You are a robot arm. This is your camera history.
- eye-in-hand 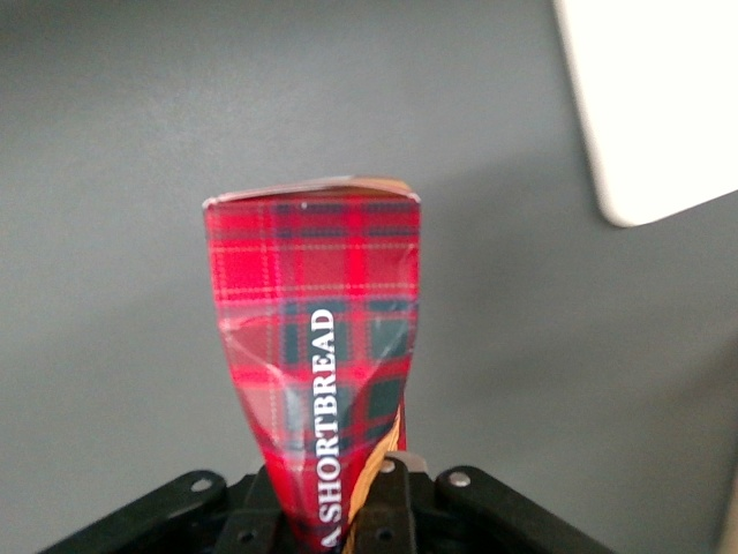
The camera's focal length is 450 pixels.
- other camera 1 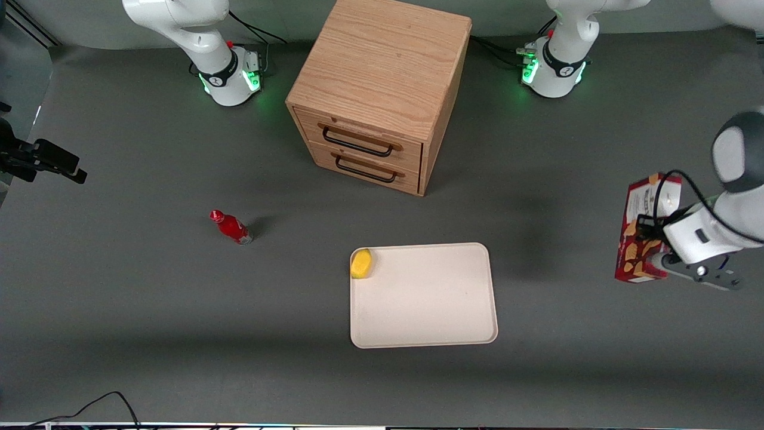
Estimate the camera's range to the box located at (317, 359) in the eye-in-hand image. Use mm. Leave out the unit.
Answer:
87
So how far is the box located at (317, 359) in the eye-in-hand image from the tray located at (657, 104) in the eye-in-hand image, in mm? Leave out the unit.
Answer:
443
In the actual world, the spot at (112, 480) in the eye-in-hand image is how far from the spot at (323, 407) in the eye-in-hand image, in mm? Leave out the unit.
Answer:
520
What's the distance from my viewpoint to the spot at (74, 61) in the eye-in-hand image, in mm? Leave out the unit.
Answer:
371
